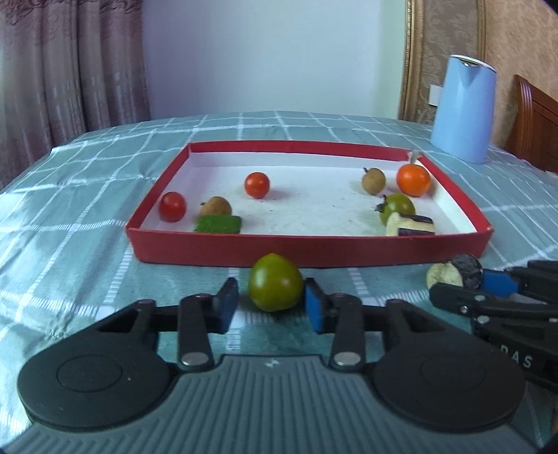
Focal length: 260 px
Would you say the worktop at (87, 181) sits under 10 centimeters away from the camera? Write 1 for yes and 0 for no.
0

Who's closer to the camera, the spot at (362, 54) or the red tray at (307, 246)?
The red tray at (307, 246)

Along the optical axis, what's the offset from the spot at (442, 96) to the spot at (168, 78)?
About 63.4 centimeters

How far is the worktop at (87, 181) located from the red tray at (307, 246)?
About 33.5 centimeters

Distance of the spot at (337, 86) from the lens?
About 101.5 centimeters

